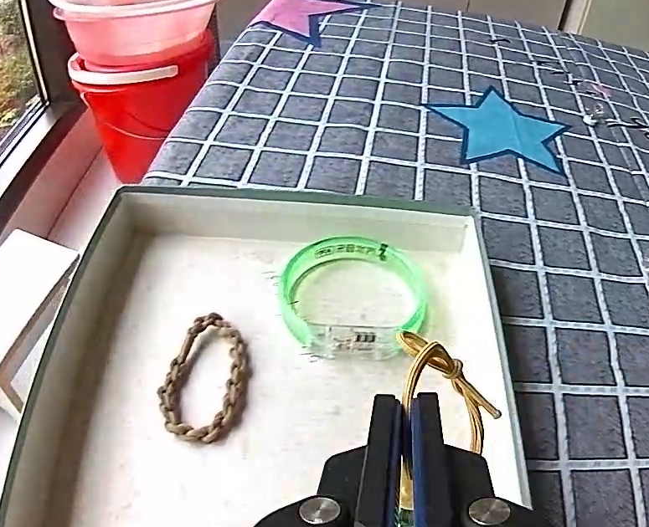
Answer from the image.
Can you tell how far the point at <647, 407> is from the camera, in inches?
roughly 9.1 inches
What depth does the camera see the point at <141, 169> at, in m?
roughly 1.143 meters
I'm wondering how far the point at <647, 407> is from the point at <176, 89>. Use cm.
roughly 102.3 centimeters
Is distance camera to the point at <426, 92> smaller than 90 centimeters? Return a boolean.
true
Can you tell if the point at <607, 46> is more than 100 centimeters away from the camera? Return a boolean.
false
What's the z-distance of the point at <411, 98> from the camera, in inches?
roughly 17.0 inches
